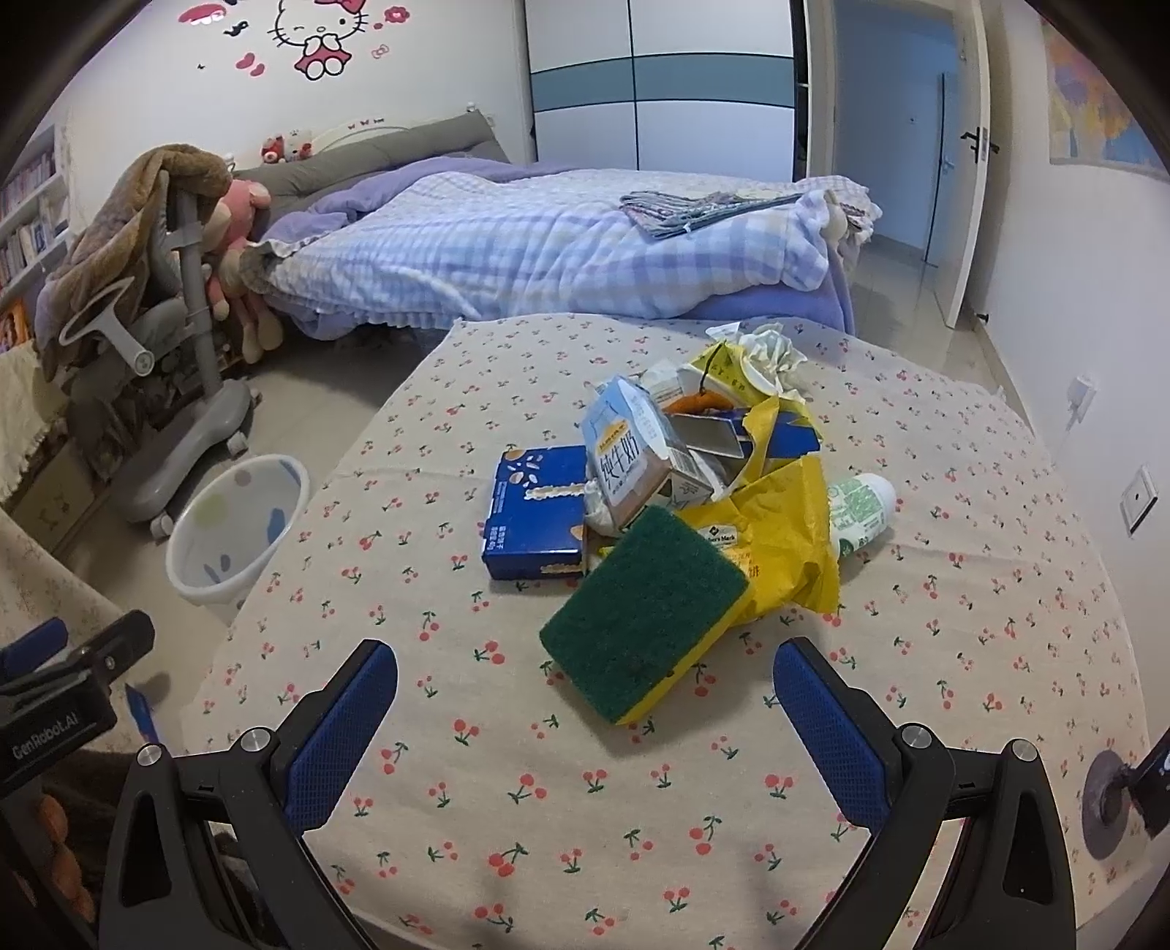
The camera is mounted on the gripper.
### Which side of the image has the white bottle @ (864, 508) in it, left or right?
Right

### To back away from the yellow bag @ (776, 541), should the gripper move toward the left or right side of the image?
Left

